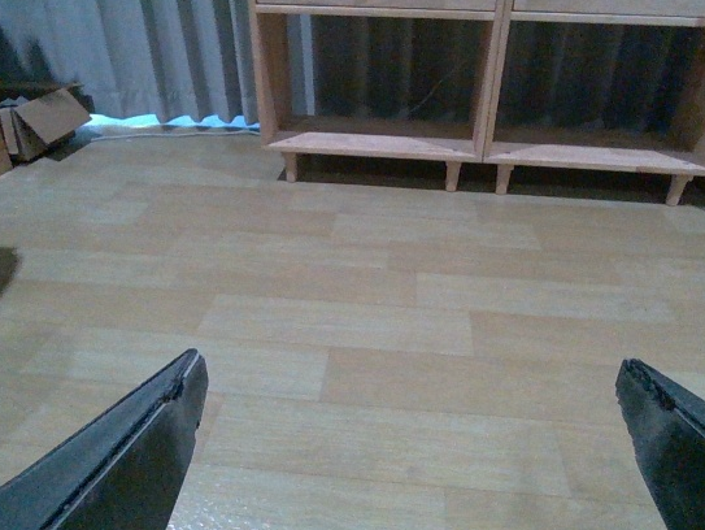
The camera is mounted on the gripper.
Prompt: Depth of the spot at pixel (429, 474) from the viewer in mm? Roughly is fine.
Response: Depth: 677 millimeters.

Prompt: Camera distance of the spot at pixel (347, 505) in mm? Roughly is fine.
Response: That's 639 millimeters.

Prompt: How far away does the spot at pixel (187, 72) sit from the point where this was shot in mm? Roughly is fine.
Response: It's about 1763 millimeters away.

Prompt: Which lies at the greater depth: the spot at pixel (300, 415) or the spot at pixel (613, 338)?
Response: The spot at pixel (613, 338) is further away.

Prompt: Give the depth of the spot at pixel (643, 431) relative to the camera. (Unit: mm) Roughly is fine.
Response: It's 92 millimeters away.

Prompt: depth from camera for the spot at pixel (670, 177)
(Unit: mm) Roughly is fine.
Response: The depth is 1538 millimeters.

